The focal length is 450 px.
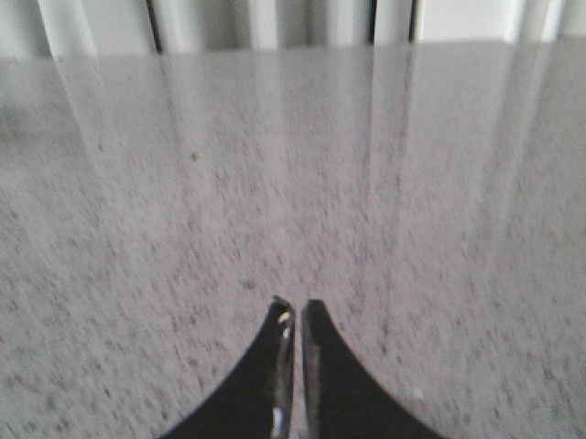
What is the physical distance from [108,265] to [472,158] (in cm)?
24.3

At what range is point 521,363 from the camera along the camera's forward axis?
171 millimetres

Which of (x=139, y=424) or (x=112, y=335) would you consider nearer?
(x=139, y=424)

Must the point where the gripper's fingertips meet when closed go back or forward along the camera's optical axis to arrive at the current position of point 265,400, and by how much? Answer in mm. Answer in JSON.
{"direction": "back", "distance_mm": 45}

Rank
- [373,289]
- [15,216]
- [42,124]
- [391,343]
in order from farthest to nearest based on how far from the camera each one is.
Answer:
[42,124] → [15,216] → [373,289] → [391,343]

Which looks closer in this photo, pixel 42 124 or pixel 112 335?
pixel 112 335

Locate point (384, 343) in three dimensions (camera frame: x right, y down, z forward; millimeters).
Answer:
(35, 54, 181)

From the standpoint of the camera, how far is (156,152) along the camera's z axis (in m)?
0.346

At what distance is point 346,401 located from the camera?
0.071 meters

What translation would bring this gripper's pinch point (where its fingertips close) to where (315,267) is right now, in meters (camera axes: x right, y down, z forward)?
(0.009, -0.003, 0.106)

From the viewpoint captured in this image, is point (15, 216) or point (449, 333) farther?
point (15, 216)

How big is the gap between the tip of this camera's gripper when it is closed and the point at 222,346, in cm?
7.7

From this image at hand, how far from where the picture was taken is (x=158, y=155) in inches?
13.49

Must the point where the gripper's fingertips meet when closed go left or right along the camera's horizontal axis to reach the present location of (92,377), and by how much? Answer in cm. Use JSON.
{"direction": "left", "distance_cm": 7.9}

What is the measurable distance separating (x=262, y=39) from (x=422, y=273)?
514 mm

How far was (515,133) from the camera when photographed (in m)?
0.347

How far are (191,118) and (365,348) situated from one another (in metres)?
0.294

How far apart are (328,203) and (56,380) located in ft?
0.542

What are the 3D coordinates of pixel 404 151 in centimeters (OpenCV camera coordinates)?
(7.9, -4.3, 33.0)

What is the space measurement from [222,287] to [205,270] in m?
0.017

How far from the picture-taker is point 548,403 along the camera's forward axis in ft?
0.513

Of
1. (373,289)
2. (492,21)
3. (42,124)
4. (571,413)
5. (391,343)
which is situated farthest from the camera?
(492,21)

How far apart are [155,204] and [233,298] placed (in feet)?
0.342

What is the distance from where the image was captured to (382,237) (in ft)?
0.793

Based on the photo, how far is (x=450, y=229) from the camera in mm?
245

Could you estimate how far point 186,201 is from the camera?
281 millimetres

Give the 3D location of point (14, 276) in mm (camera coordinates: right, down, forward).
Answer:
(-142, 33, 227)
